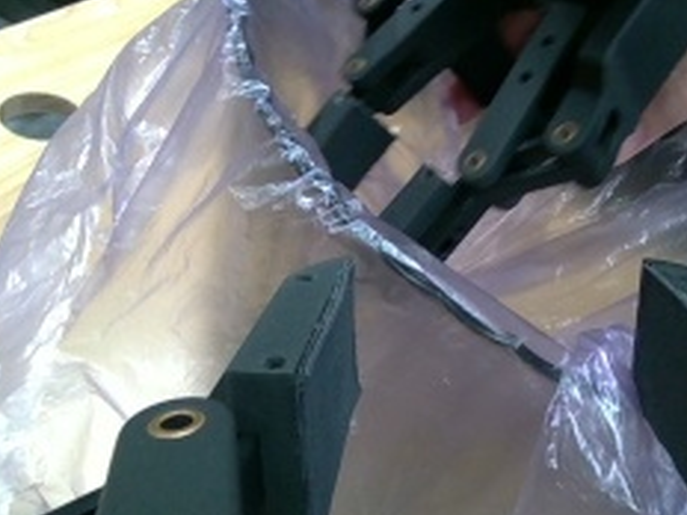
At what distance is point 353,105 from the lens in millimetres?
181

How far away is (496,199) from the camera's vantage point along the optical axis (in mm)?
156

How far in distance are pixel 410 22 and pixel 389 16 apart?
15 mm

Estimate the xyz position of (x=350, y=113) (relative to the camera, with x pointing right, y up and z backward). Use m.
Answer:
(0.003, 0.040, -0.182)

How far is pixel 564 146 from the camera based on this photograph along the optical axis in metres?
0.137

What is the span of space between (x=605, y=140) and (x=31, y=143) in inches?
15.96

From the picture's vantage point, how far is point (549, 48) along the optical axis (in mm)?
147

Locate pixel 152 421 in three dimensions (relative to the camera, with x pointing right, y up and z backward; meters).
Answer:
(-0.021, -0.018, -0.074)

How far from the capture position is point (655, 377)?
0.308 feet

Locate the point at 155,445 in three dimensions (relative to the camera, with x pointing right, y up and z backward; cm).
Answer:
(-1.9, -2.0, -7.0)

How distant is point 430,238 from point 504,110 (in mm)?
36

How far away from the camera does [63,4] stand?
5.336 feet

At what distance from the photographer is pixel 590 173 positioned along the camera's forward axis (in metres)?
0.139

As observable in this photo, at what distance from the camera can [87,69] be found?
1.686 ft

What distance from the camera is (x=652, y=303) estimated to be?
97 millimetres

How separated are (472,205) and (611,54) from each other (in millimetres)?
48
